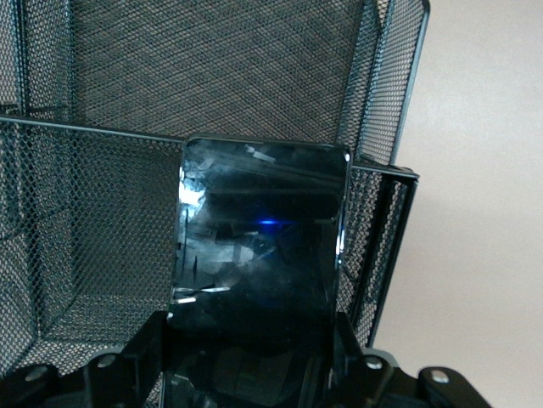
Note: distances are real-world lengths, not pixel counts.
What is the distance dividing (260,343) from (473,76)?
311 mm

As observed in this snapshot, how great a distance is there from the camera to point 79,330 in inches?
11.65

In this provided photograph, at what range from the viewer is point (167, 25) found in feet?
0.878

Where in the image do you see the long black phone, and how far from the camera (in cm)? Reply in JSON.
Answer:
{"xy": [258, 246], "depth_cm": 13.9}

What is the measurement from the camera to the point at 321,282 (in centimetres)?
13.8

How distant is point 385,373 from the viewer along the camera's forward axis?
105 millimetres

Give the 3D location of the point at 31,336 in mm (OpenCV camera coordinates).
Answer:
(-195, 105, 262)

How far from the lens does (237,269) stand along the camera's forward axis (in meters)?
0.139

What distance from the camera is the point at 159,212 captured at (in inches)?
11.99

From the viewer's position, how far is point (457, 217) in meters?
0.346

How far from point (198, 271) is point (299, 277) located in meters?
0.043

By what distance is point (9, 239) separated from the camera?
22.2 centimetres

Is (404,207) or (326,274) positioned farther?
(404,207)

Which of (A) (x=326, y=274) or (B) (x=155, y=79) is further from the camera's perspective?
(B) (x=155, y=79)

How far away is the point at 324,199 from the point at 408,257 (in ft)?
0.843

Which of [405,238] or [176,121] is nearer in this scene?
[176,121]

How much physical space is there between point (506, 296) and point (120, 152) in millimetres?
445

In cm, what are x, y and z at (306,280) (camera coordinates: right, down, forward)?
(1.4, 3.1, 13.9)
